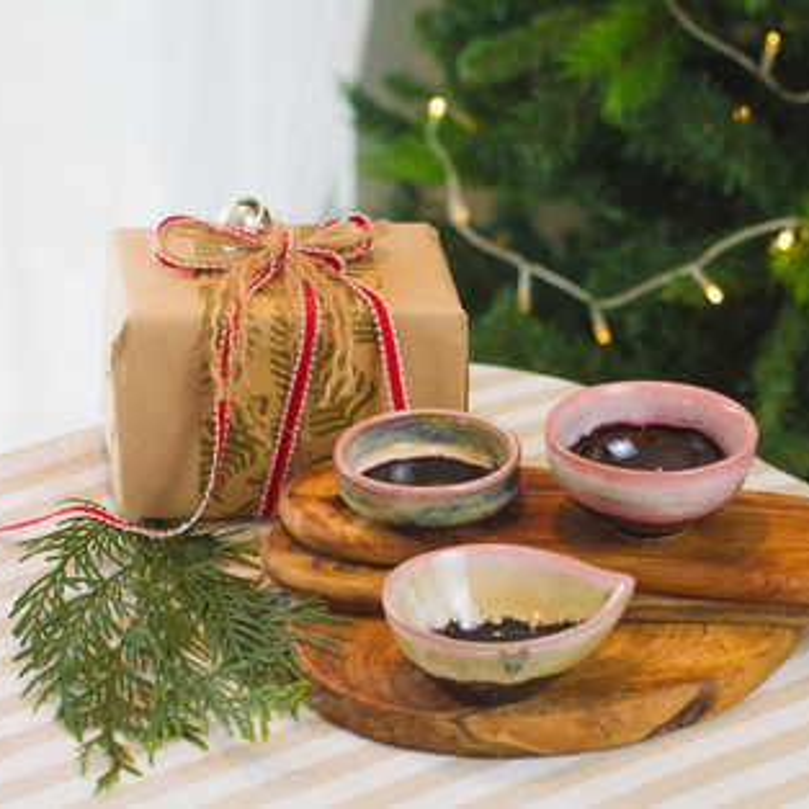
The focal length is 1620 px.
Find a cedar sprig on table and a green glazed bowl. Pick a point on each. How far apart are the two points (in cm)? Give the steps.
Cedar sprig on table: pixel (155, 640), depth ~ 70.3 cm
Green glazed bowl: pixel (426, 447), depth ~ 77.5 cm
Offset in the image plane ~ 13.9 cm
Depth offset = 77.5 - 70.3 = 7.2 cm
Straight-line distance = sqrt(offset in the image plane**2 + depth offset**2) = sqrt(13.9**2 + 7.2**2) = 15.7 cm
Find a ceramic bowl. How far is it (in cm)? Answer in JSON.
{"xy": [495, 601], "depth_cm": 69.6}
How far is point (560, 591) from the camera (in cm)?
69.0
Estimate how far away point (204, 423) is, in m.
0.787
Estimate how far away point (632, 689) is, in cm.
68.5
